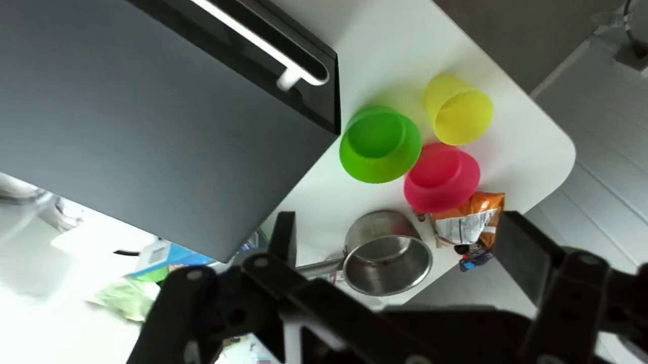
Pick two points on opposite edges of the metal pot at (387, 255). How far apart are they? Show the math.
Actual size ≈ 13.7 cm
Edge pixels: (346, 236), (392, 294)
Apparent size = √((392 − 346)² + (294 − 236)²) = 74 px
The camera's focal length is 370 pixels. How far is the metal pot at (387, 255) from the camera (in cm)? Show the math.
Depth = focal length × actual size / apparent size = 370 × 13.7 / 74 = 68.5 cm
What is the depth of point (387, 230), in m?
0.601
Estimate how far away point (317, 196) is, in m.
0.628
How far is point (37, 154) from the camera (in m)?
0.321
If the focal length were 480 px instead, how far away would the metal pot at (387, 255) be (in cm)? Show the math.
Depth = focal length × actual size / apparent size = 480 × 13.7 / 74 = 88.9 cm
